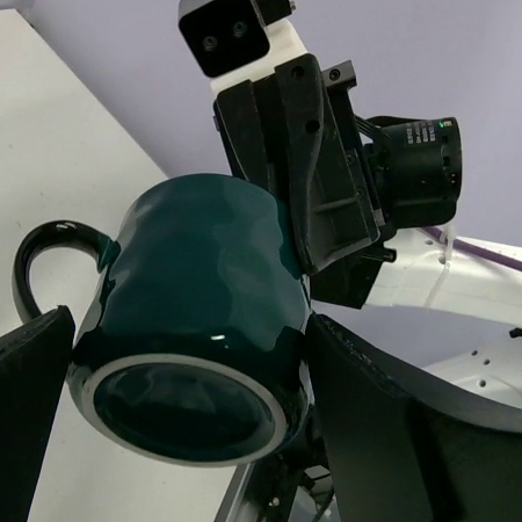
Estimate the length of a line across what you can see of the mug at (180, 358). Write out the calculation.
Physical size ≈ 9.9 cm
Edges: (135, 201), (211, 465)
Size in the image = √((211 − 135)² + (465 − 201)²) = 275 px
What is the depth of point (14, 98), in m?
0.621
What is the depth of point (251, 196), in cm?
16.4
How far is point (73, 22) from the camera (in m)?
0.735
